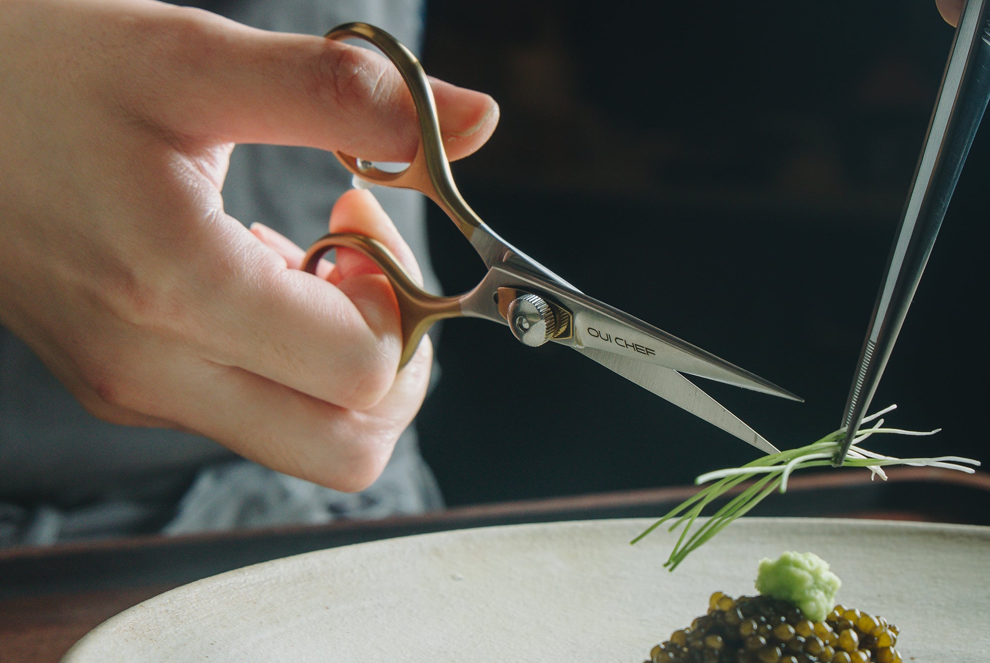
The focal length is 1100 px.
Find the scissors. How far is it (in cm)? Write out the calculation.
Location: (524, 280)
Opposite edges: (326, 34), (774, 450)
Apparent size = √((774 − 326)² + (450 − 34)²) = 611 px
True size ≈ 12.8 cm
Depth = focal length × true size / apparent size = 1100 × 12.8 / 611 = 23.0 cm
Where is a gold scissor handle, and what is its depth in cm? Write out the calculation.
Location: (429, 133)
Opposite edges: (364, 23), (469, 238)
Apparent size = √((469 − 364)² + (238 − 23)²) = 239 px
True size ≈ 5.3 cm
Depth = focal length × true size / apparent size = 1100 × 5.3 / 239 = 24.4 cm
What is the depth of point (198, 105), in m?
0.23
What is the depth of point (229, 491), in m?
0.34
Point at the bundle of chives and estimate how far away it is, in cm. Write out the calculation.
Location: (777, 479)
Opposite edges: (631, 541), (937, 432)
Apparent size = √((937 − 631)² + (541 − 432)²) = 325 px
True size ≈ 6.5 cm
Depth = focal length × true size / apparent size = 1100 × 6.5 / 325 = 22.0 cm
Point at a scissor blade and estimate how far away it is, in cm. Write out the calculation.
Location: (613, 330)
Opposite edges: (482, 282), (800, 398)
Apparent size = √((800 − 482)² + (398 − 282)²) = 338 px
True size ≈ 6.8 cm
Depth = focal length × true size / apparent size = 1100 × 6.8 / 338 = 22.1 cm
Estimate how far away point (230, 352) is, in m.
0.24
